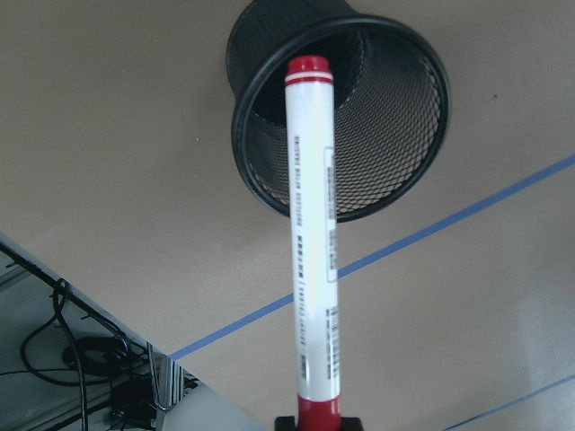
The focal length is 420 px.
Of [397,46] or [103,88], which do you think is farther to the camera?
[103,88]

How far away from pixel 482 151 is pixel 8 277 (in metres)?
1.366

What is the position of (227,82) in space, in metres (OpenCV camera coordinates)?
(-0.036, -0.082, 0.253)

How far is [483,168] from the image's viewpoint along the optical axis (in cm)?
32.8

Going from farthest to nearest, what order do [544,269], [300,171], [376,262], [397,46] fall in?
[544,269]
[376,262]
[397,46]
[300,171]

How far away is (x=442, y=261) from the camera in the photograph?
1.267 feet

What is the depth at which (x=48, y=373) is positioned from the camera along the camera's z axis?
1512 mm

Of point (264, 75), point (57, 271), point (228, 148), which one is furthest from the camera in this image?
point (57, 271)

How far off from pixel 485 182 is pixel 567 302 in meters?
0.232

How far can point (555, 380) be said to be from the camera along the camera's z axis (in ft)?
1.888

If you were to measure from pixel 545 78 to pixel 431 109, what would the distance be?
0.163 meters

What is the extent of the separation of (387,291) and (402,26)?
29.1 cm

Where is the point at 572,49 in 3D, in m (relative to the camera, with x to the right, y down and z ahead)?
(0.192, -0.113, 0.279)

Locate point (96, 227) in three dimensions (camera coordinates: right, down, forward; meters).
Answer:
(-0.137, 0.008, 0.300)

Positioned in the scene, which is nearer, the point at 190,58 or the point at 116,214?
the point at 190,58

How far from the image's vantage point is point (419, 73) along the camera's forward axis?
0.591ft

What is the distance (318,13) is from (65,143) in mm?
176

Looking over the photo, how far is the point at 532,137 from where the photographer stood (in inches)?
12.52

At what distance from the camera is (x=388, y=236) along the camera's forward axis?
355mm

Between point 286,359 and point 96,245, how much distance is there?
0.227m

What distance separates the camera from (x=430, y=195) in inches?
13.21

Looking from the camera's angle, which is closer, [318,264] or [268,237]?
[318,264]

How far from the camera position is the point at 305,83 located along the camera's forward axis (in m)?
0.124
